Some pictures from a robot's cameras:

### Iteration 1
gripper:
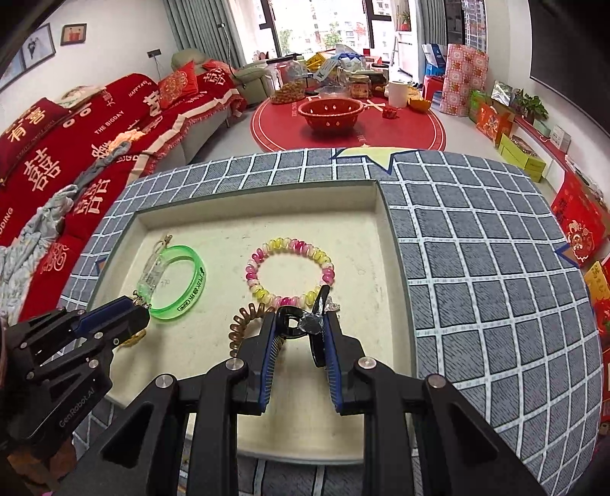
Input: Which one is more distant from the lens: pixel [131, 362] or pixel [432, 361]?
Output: pixel [131, 362]

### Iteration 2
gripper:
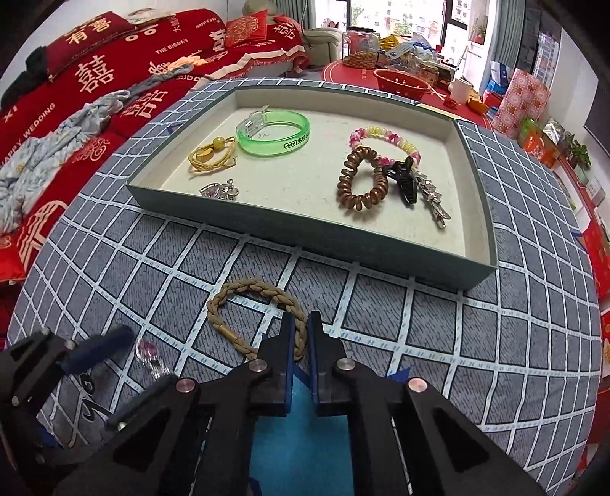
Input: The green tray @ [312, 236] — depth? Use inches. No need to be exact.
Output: 5 inches
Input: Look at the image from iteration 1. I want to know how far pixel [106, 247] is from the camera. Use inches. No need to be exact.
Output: 11 inches
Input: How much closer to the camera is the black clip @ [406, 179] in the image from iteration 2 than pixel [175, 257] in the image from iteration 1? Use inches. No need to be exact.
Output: 2 inches

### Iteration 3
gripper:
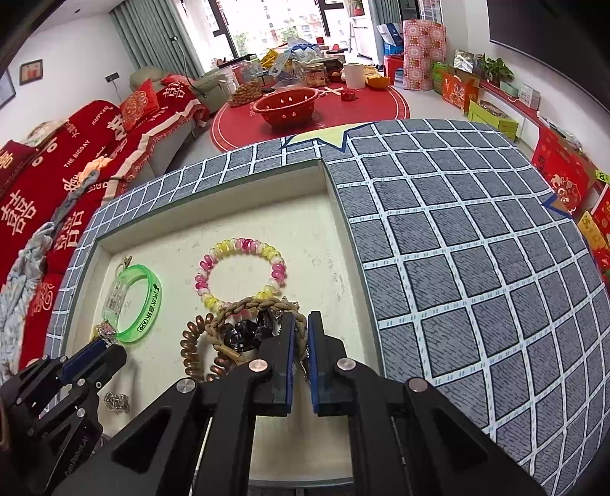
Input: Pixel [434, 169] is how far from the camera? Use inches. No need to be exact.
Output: 8 inches

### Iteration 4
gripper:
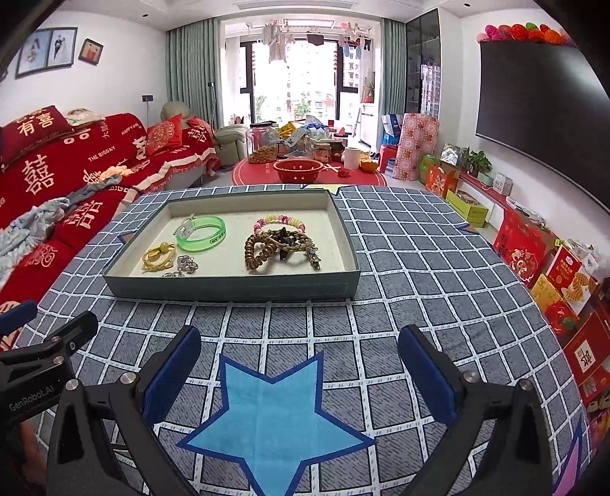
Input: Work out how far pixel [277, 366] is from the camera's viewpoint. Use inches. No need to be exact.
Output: 7 inches
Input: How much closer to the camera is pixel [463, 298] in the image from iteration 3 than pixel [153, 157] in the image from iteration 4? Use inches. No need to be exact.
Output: 53 inches
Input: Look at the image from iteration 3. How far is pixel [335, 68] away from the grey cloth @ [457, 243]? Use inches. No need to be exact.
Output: 39 inches
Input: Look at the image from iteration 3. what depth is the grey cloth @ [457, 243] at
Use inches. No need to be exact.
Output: 6 inches
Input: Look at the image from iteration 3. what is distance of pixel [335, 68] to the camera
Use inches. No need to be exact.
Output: 29 inches
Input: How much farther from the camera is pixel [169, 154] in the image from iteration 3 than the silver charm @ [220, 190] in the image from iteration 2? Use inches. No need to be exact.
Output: 44 inches
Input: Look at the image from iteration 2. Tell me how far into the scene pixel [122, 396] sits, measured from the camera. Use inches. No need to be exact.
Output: 4 inches
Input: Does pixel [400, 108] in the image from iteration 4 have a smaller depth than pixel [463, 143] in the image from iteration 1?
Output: no
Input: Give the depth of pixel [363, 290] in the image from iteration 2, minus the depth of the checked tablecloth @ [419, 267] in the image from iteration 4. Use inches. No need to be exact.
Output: -5 inches
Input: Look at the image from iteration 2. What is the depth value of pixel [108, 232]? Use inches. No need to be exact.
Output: 7 inches
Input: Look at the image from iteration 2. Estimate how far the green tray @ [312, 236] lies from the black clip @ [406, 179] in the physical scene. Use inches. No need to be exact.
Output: 4 inches
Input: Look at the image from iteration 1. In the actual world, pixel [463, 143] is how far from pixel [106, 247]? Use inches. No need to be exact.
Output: 77 inches
